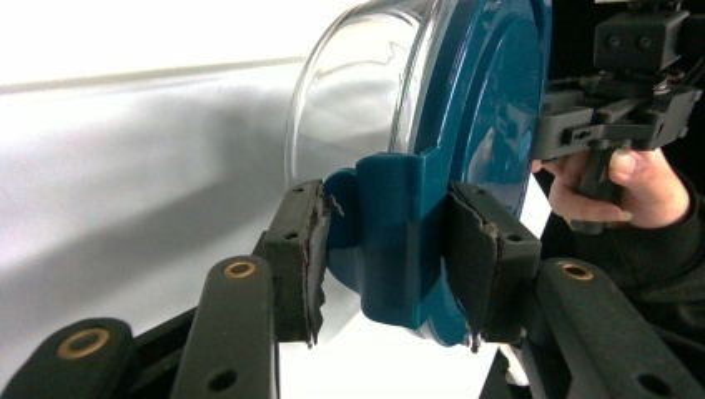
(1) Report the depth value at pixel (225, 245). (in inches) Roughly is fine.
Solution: 7
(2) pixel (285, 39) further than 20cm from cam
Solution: yes
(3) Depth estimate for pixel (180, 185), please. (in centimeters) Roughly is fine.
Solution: 17
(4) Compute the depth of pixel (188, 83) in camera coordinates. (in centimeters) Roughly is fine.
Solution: 20
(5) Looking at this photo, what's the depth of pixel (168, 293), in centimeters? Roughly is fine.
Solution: 15
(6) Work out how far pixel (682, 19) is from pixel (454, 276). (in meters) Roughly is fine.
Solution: 0.23
